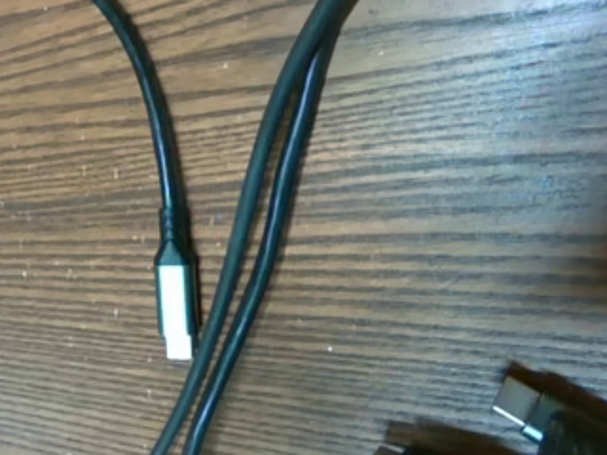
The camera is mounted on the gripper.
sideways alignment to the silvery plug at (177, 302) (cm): 1.8 to the left
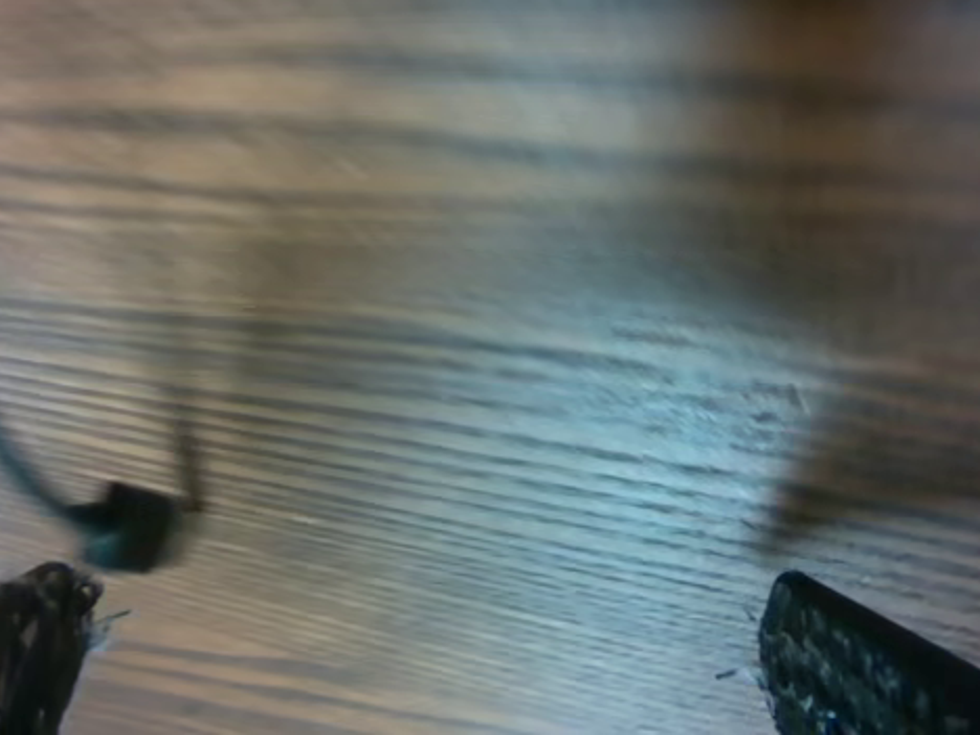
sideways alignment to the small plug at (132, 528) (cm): 6.9 to the left
